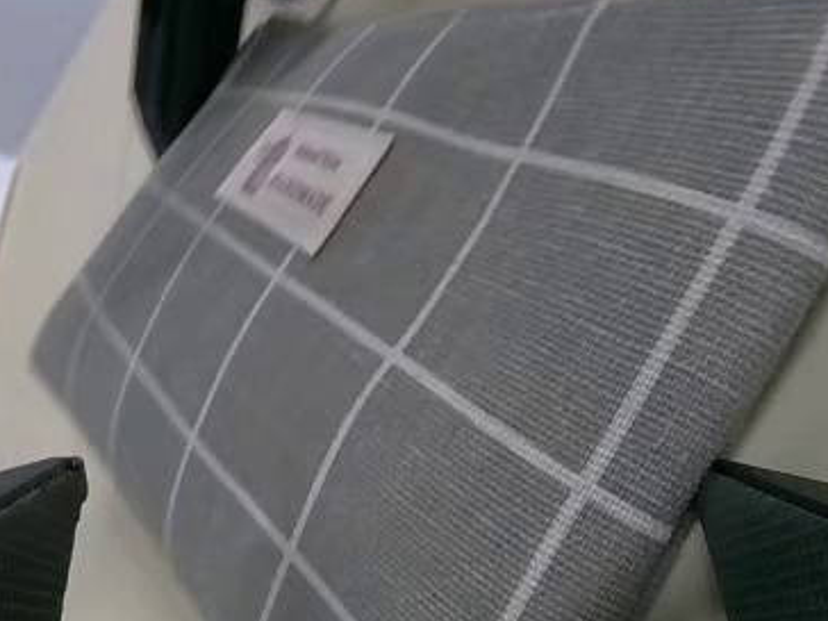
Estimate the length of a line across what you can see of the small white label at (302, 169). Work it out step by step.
Physical size ≈ 2.4 cm
Edge pixels: (264, 226), (336, 121)
Size in pixels = √((336 - 264)² + (226 - 121)²) = 127 px
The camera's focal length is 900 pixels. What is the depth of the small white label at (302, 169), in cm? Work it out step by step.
Distance from the camera = focal length × physical size / size in pixels = 900 × 2.4 / 127 = 17.0 cm
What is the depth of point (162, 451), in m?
0.175
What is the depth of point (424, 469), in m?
0.117
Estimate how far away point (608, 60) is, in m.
0.119
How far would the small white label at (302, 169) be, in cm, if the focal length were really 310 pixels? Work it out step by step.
Distance from the camera = focal length × physical size / size in pixels = 310 × 2.4 / 127 = 5.9 cm
